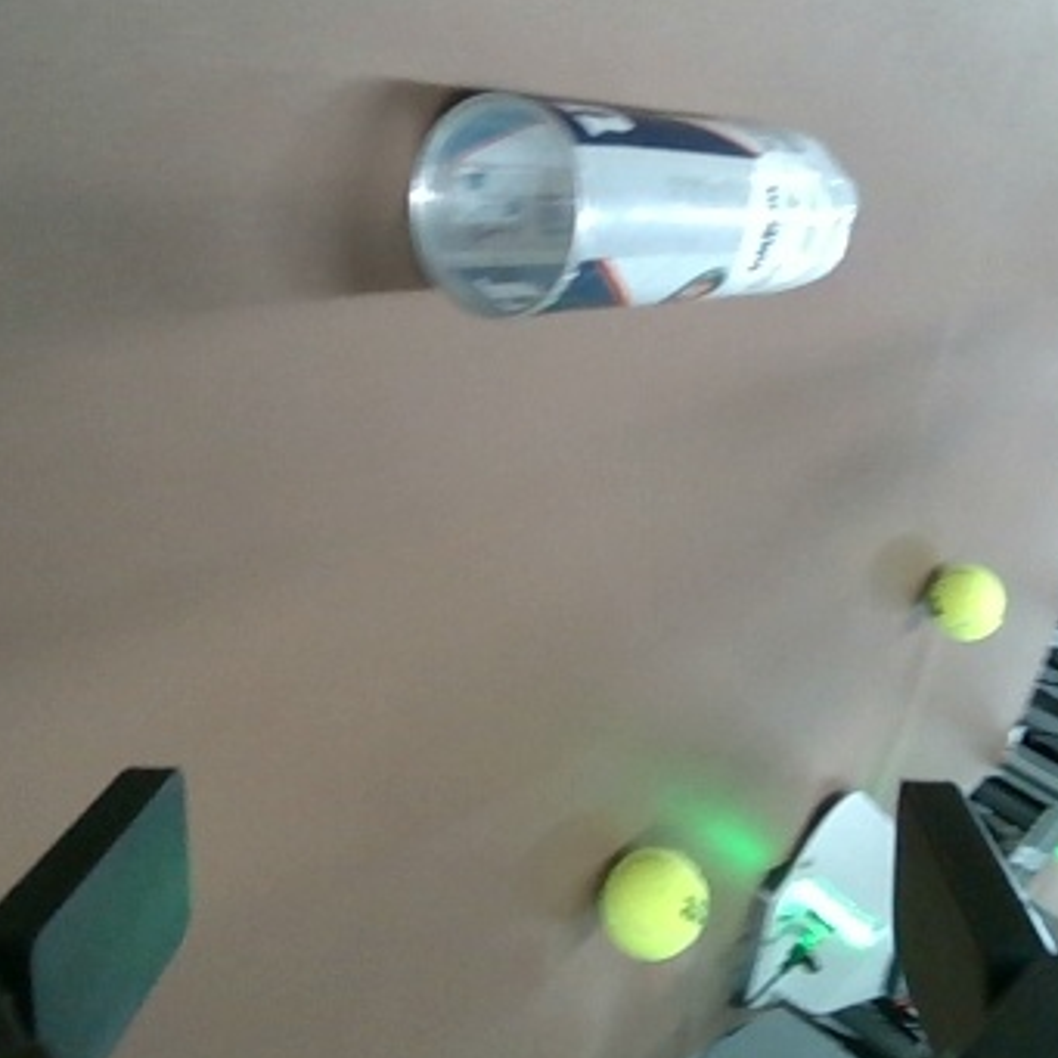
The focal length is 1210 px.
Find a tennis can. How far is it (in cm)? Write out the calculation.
Location: (625, 209)
Opposite edges: (632, 113), (632, 305)
Apparent size = 305 - 113 = 192 px
True size ≈ 6.8 cm
Distance from the camera = focal length × true size / apparent size = 1210 × 6.8 / 192 = 42.9 cm
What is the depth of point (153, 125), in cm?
33.9
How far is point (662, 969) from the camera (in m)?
0.923
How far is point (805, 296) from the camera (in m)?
0.690
